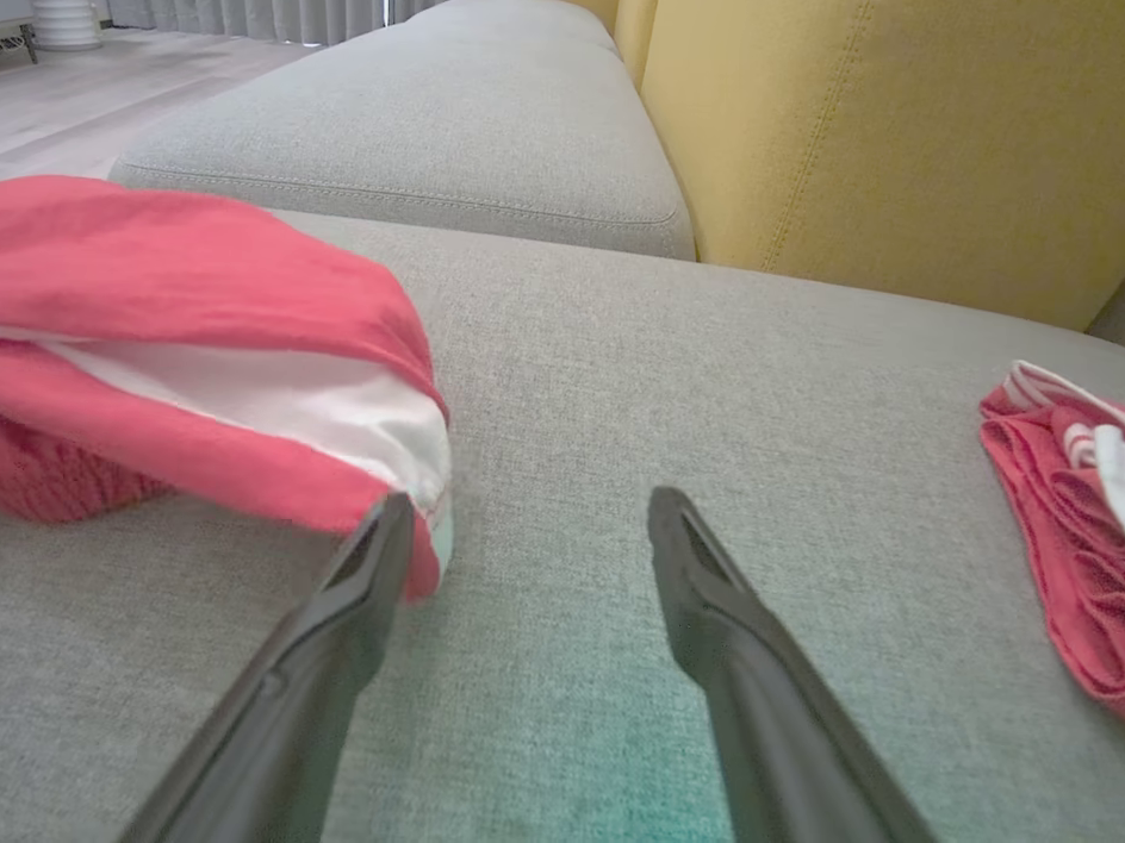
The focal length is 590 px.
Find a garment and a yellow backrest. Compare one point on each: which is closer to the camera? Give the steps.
Garment: pixel (78, 344), depth ~ 12.1 cm
Yellow backrest: pixel (942, 144), depth ~ 37.9 cm
Compare the depths: 12.1 < 37.9
Closer to the camera: garment
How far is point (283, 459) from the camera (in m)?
0.11
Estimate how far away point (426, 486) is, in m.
0.12
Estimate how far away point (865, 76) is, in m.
0.37
